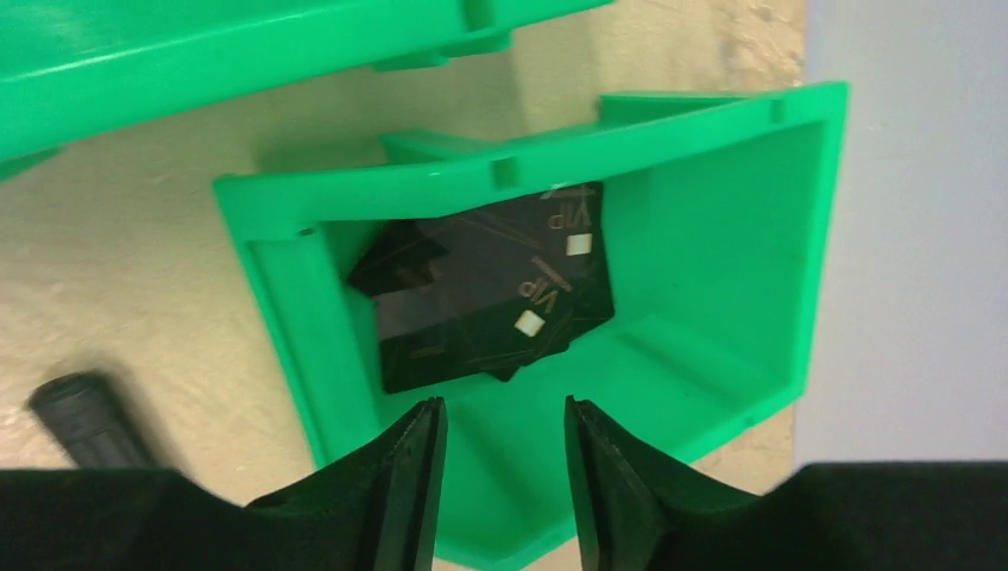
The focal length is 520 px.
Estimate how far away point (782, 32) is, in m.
0.246
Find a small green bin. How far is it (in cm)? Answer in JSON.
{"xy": [712, 165], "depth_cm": 19.6}
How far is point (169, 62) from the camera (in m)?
0.075
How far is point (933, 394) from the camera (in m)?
0.283
